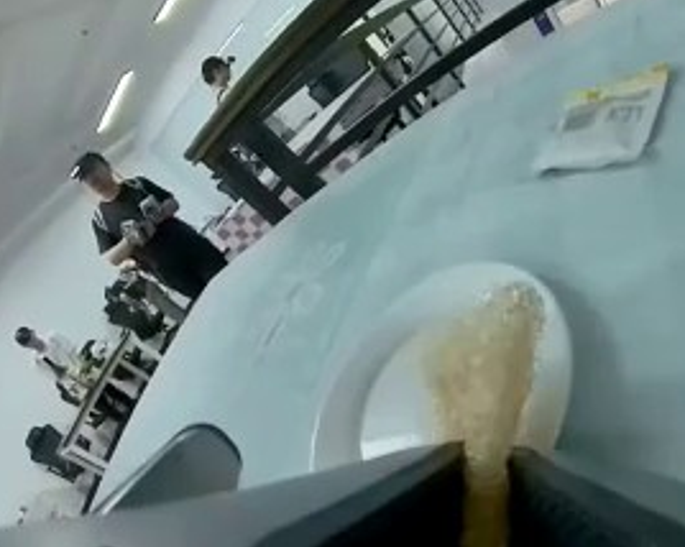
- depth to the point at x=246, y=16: 4.777 metres
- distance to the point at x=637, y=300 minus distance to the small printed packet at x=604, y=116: -0.084 metres
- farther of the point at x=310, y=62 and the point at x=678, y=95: The point at x=310, y=62
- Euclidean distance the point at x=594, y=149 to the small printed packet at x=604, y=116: 0.039 metres
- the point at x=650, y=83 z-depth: 0.191 metres
